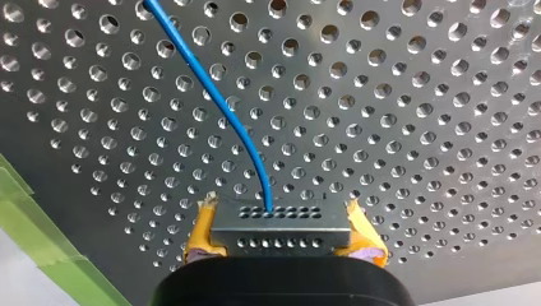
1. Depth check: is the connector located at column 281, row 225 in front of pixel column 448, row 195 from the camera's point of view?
yes
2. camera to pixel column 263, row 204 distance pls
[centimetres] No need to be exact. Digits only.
12
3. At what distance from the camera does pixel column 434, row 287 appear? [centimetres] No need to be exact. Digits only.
32
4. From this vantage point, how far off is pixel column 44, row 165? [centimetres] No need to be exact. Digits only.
24
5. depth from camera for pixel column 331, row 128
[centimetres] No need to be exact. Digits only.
23
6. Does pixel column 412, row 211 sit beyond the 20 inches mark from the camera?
no
